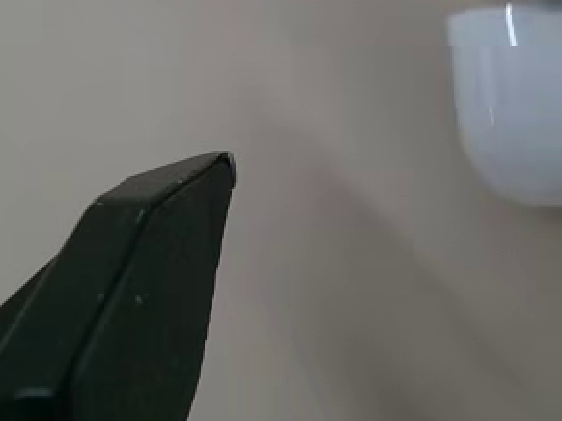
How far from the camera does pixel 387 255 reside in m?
0.11

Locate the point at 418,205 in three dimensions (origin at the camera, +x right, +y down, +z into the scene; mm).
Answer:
(20, -1, 112)

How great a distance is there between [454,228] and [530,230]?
0.036ft

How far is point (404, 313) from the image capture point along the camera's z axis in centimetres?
11.3

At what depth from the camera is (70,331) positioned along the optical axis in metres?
0.07

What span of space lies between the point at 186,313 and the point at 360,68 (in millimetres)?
47

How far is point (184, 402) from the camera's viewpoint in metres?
0.09

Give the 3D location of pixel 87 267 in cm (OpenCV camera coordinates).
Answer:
(-1.7, 0.5, 7.1)

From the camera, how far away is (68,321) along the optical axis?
0.07 metres

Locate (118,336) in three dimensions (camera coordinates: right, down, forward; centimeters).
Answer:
(-1.4, 1.1, 7.0)

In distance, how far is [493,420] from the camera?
0.362 ft

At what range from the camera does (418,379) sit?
11.3 cm

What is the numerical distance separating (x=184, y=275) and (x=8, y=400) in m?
0.03

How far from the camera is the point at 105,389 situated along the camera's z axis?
68 mm

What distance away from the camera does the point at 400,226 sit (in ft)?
0.37
